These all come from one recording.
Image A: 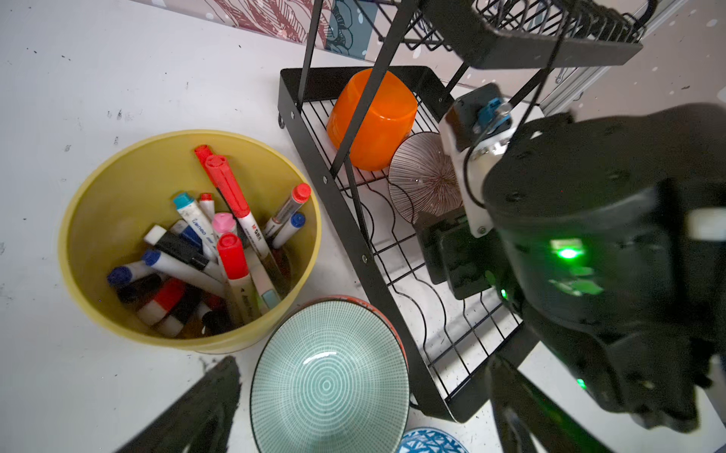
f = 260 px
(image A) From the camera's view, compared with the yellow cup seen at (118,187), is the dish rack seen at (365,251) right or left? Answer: right
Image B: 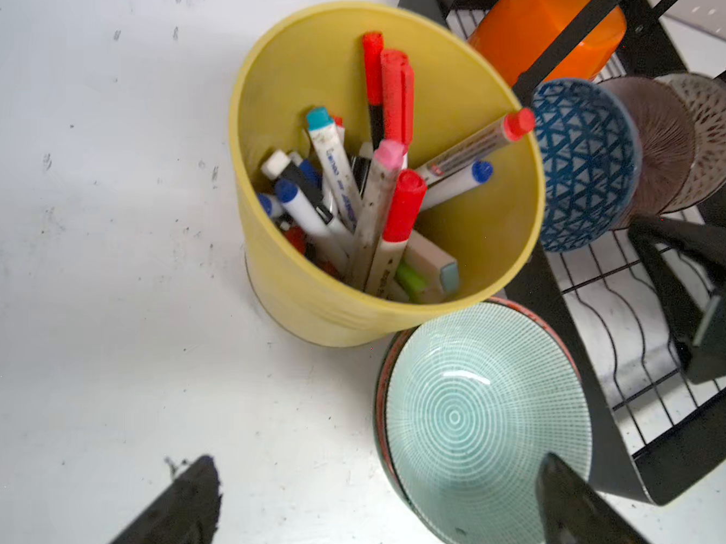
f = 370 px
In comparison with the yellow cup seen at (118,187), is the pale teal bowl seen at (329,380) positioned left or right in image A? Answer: right
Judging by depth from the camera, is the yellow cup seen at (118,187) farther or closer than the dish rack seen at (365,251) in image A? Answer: closer
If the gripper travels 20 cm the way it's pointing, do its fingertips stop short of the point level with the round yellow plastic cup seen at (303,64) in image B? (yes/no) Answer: No
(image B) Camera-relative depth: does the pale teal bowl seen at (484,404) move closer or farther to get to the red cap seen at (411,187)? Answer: closer
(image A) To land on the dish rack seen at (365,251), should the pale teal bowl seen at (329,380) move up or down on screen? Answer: up
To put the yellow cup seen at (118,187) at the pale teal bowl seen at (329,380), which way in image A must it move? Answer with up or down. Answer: down
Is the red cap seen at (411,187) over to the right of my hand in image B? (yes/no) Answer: Yes
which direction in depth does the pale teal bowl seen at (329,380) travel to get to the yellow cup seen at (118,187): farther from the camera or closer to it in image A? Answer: closer
